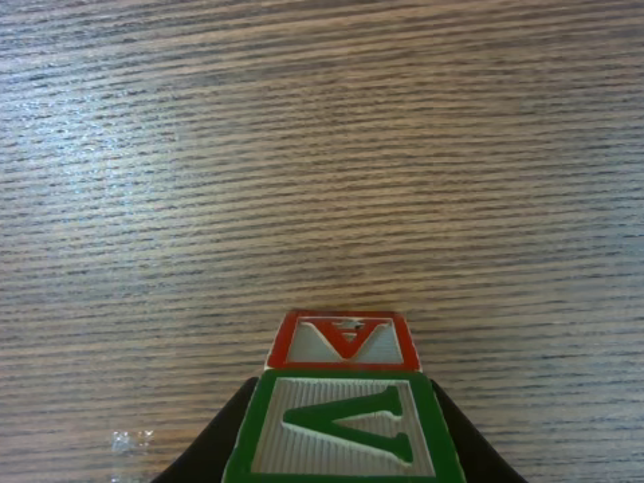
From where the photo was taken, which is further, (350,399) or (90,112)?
(90,112)

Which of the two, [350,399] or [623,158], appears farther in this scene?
[623,158]

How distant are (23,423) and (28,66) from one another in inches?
3.74

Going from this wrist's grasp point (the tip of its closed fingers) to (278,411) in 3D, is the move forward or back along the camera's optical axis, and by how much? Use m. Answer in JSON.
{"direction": "back", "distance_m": 0.026}

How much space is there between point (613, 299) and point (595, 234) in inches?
0.71

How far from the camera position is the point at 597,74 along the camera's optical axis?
0.096m

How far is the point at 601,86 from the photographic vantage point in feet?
0.316

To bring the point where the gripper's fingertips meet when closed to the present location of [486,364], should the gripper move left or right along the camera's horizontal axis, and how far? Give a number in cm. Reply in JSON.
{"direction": "right", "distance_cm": 3.8}

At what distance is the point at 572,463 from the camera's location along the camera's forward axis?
0.115m

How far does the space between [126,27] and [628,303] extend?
0.139 metres

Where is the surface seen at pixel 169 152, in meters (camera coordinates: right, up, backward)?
(-0.037, 0.022, -0.107)

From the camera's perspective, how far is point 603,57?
0.095 m

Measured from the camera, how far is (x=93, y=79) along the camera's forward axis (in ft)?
0.343

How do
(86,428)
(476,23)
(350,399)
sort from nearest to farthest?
(350,399), (476,23), (86,428)

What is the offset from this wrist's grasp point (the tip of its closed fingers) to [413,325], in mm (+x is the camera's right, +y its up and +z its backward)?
(19, 13, -16)

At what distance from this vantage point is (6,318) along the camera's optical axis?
119mm

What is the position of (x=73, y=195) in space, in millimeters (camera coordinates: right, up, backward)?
(-61, 11, -110)

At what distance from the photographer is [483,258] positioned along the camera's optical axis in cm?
10.6

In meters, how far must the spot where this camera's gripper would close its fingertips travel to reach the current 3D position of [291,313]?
0.025

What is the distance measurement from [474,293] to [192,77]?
86 millimetres

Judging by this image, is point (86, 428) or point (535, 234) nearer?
point (535, 234)

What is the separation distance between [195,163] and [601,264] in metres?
0.103

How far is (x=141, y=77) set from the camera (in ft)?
0.340

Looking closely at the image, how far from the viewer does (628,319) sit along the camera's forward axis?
106 millimetres

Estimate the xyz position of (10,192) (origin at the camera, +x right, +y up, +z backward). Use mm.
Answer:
(-78, 12, -112)

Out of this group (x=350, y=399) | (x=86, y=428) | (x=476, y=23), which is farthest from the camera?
(x=86, y=428)
